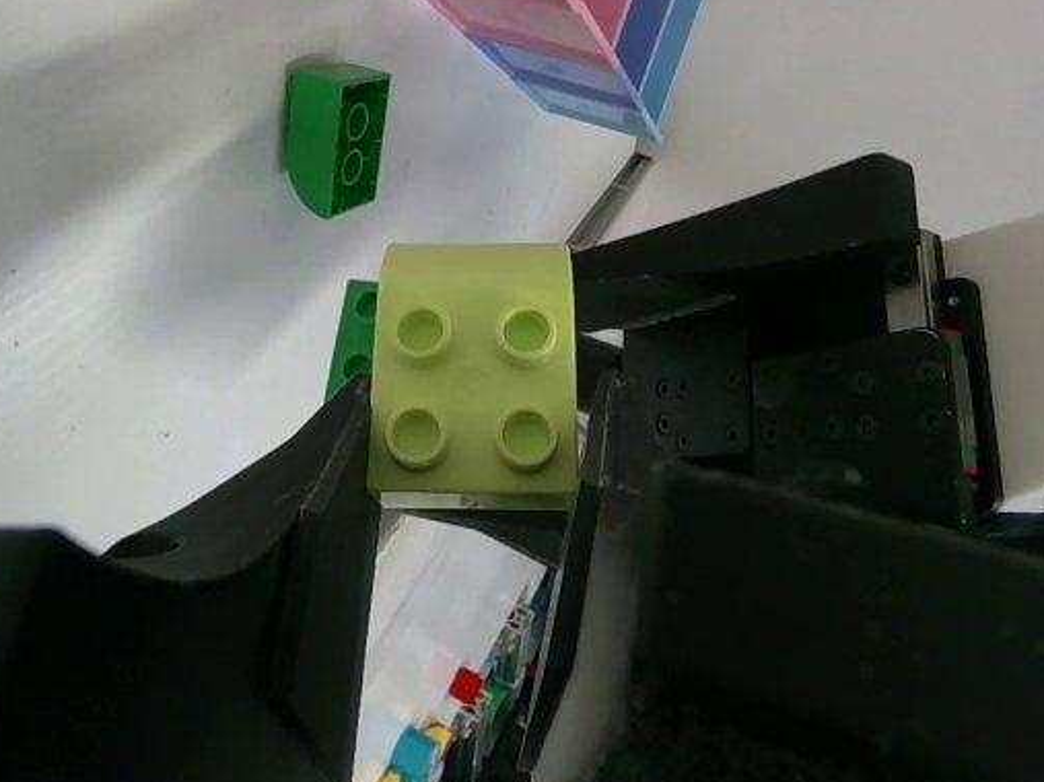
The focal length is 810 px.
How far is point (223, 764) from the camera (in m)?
0.070
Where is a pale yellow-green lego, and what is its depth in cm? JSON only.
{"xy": [474, 379], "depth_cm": 12.6}
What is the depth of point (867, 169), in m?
0.172
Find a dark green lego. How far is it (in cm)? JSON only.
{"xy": [336, 105], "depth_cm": 26.2}
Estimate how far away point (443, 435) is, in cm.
12.1
